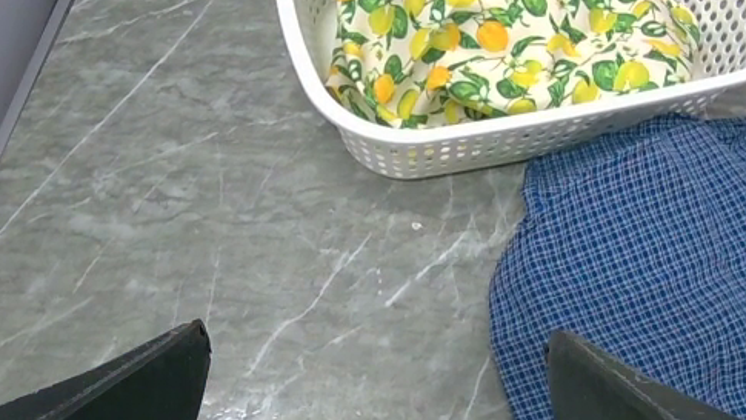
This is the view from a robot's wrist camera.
[INFO] the blue cloth at (682, 242) from gripper fingertips (centimeters): 30.7
